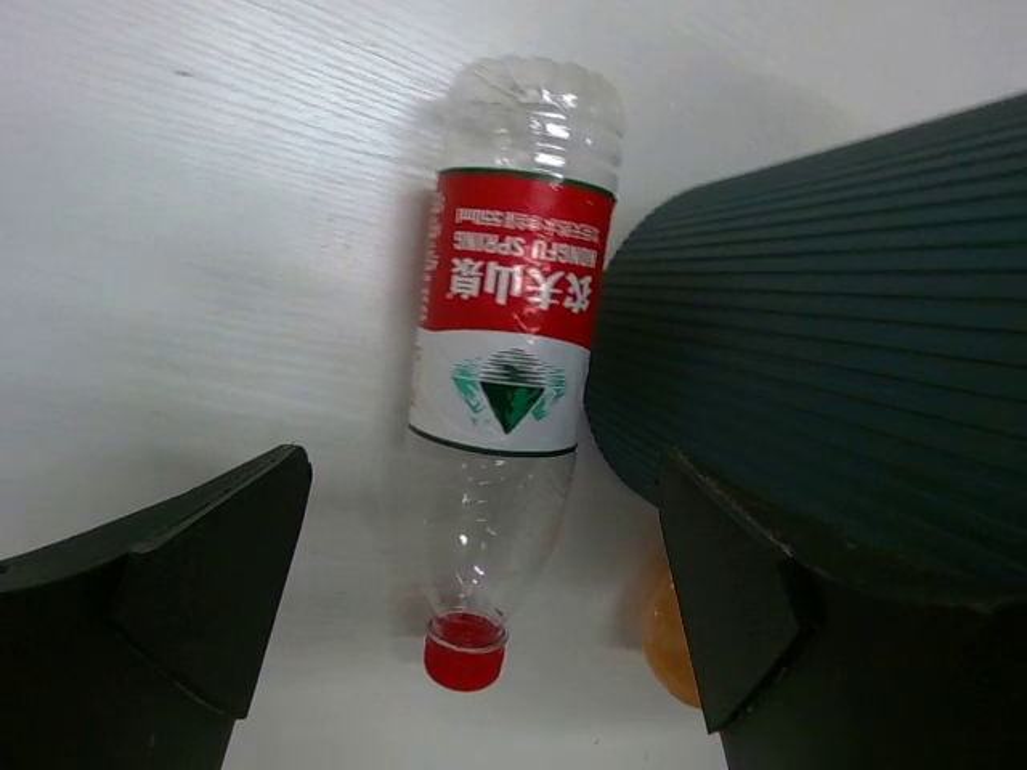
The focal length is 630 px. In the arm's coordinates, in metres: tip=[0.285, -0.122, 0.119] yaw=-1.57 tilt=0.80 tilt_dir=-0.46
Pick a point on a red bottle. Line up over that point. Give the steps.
Red bottle: pixel (506, 369)
Spot straight below the gripper: (372, 386)
Error right in the image ≈ 0.030 m
Error up in the image ≈ 0.013 m
Image right, in the arm's axes = (cos(yaw), sin(yaw)) = (cos(-1.57), sin(-1.57)) = (0.001, -1.000)
Image up, in the arm's axes = (-sin(yaw), cos(yaw)) = (1.000, 0.001)
Move = error right * image right + error up * image up = 0.030 * (0.001, -1.000) + 0.013 * (1.000, 0.001) = (0.013, -0.030) m
New position = tip + move = (0.285, -0.122) + (0.013, -0.030) = (0.298, -0.152) m
Length of the move = sqrt(0.013^2 + (-0.030)^2) = 0.033 m
Lined up already (within 0.02 m)? 0.033 >= 0.02, so no
